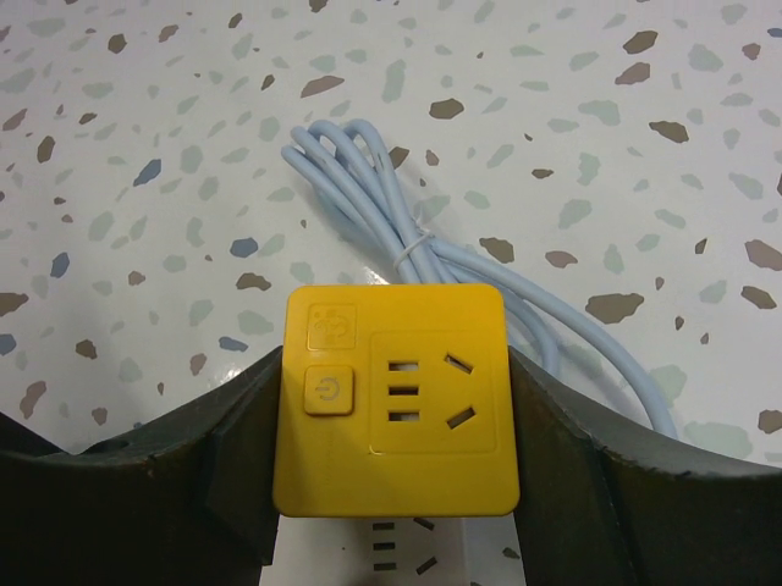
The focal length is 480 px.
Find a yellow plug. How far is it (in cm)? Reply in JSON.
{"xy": [395, 427], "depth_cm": 11.6}
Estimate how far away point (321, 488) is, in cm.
11.2
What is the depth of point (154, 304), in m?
0.24
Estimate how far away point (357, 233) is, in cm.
22.7
